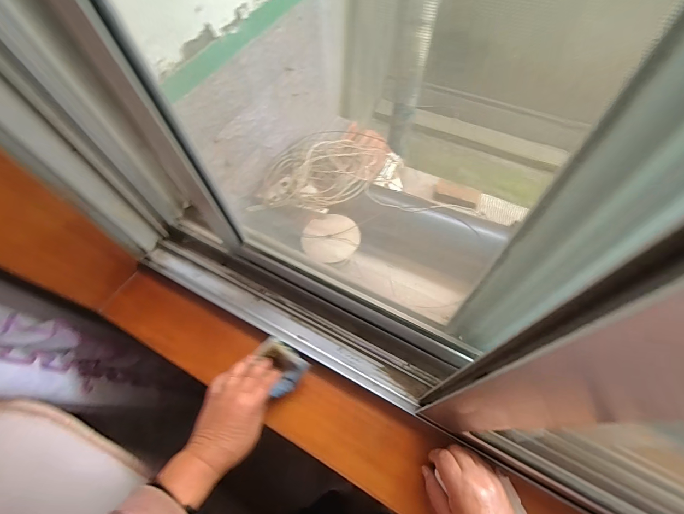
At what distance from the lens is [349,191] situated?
1462 millimetres

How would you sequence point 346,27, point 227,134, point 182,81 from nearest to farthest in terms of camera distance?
point 182,81 < point 227,134 < point 346,27

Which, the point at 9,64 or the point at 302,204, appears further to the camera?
the point at 302,204

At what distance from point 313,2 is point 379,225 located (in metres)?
1.050

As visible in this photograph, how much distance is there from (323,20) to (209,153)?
92.5 cm

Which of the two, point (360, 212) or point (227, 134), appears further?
point (360, 212)

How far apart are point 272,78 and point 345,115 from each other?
0.834 m

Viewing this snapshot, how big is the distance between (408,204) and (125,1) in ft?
3.983

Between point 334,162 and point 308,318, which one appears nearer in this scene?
point 308,318

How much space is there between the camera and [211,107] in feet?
4.006

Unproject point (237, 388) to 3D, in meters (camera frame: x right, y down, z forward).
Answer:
(-0.145, 0.183, 0.442)

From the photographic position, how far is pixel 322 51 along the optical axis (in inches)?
66.06

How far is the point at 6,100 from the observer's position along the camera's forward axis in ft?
1.235

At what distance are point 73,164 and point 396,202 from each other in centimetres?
125.4

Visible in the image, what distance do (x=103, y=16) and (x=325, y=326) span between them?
45.1 cm

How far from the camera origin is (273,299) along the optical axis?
22.39 inches

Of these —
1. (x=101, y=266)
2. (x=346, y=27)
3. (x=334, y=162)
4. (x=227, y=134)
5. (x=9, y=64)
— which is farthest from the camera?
(x=346, y=27)

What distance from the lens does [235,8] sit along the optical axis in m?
1.112

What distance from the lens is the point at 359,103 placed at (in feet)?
7.458

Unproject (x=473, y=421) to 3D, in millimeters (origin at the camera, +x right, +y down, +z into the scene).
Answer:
(173, 215, 417)

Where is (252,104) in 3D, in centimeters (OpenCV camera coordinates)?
(-39.5, -66.9, 139.8)

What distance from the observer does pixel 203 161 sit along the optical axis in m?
1.235

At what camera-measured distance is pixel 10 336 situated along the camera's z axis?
50.3cm
